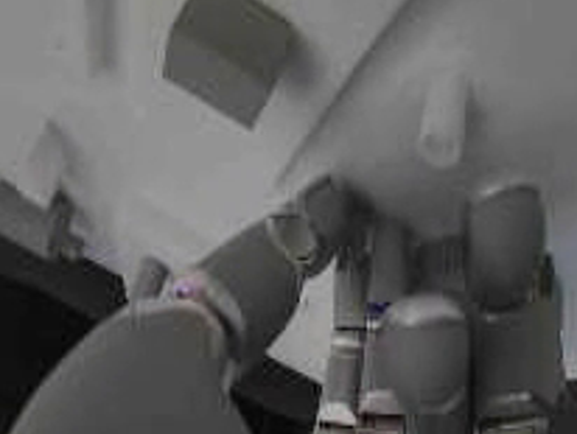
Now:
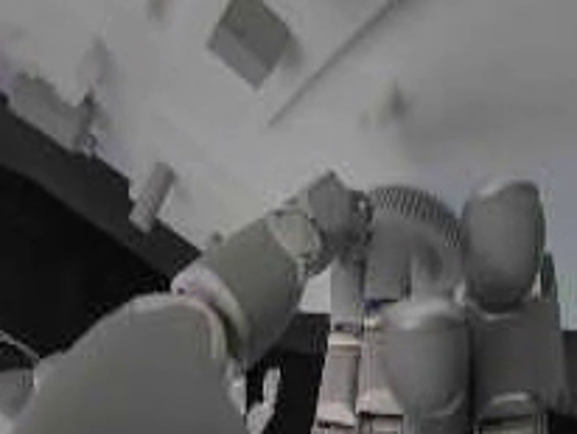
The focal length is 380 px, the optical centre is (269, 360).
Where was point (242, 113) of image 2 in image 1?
[239, 175]
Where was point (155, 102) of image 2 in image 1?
[132, 184]
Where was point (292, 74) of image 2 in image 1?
[303, 97]
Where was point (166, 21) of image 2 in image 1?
[121, 70]
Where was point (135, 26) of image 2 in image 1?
[87, 89]
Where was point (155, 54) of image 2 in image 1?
[118, 121]
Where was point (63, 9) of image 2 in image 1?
[5, 91]
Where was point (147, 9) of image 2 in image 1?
[90, 58]
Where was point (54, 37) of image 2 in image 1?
[1, 128]
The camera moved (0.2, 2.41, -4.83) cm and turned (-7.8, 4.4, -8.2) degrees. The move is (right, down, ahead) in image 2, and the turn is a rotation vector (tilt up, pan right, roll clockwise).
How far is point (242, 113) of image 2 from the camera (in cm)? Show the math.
In image 1: (239, 175)
Lens distortion: too large to triangulate
Estimated depth ~ 16.7 cm
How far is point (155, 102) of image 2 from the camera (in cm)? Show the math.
In image 1: (132, 184)
Lens distortion: too large to triangulate
Estimated depth ~ 19.7 cm
